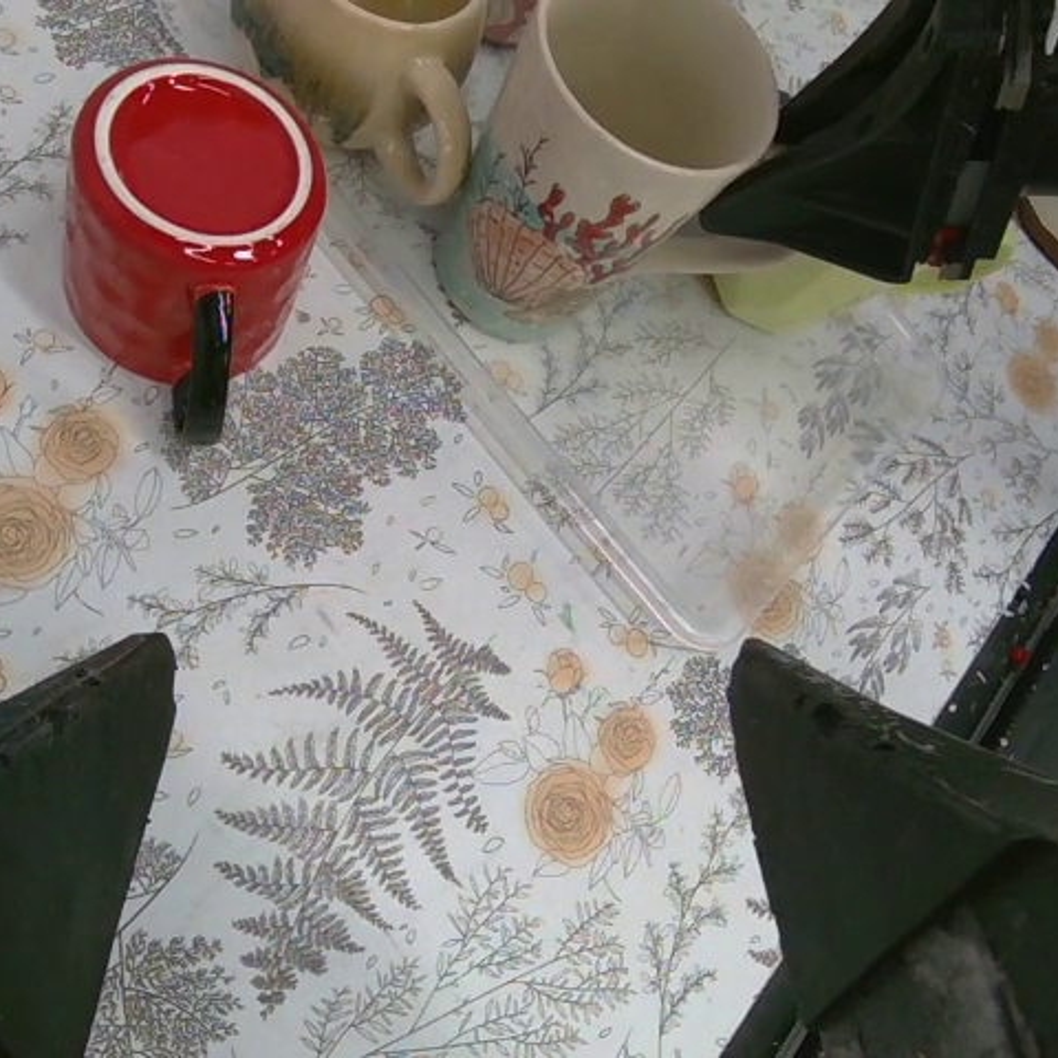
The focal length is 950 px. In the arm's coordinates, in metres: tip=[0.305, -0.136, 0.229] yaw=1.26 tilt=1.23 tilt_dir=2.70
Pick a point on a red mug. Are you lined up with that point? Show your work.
Red mug: at (197, 164)
Where the gripper would land if it went straight down: (241, 772)
Offset right in the image: about -0.043 m
Offset up in the image: about 0.184 m
Image right, in the arm's axes = (cos(yaw), sin(yaw)) = (cos(1.26), sin(1.26)) = (0.306, 0.952)
Image up, in the arm's axes = (-sin(yaw), cos(yaw)) = (-0.952, 0.306)
Move = offset right * image right + offset up * image up = -0.043 * (0.306, 0.952) + 0.184 * (-0.952, 0.306) = (-0.188, 0.015) m
New position = tip + move = (0.305, -0.136) + (-0.188, 0.015) = (0.117, -0.121) m
Distance to move = sqrt((-0.188)^2 + 0.015^2) = 0.189 m
Lined up (within 0.02 m)? 0.189 >= 0.02, so no
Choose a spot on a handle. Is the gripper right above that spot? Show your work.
Handle: at (197, 413)
Where the gripper would land if it went straight down: (241, 772)
Offset right in the image: about -0.032 m
Offset up in the image: about 0.116 m
Image right, in the arm's axes = (cos(yaw), sin(yaw)) = (cos(1.26), sin(1.26)) = (0.306, 0.952)
Image up, in the arm's axes = (-sin(yaw), cos(yaw)) = (-0.952, 0.306)
Move = offset right * image right + offset up * image up = -0.032 * (0.306, 0.952) + 0.116 * (-0.952, 0.306) = (-0.120, 0.005) m
New position = tip + move = (0.305, -0.136) + (-0.120, 0.005) = (0.185, -0.131) m
Distance to move = sqrt((-0.120)^2 + 0.005^2) = 0.120 m
Lined up (within 0.02 m)? 0.120 >= 0.02, so no
